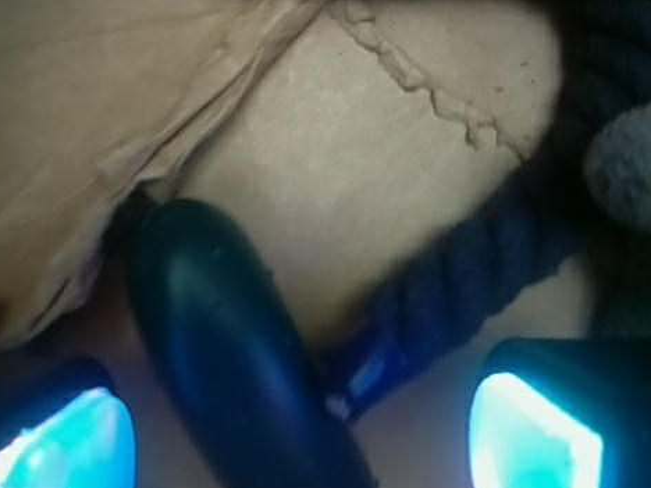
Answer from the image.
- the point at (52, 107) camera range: 3.0in
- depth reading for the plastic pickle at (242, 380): 2.7in
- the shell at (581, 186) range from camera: Shell not found
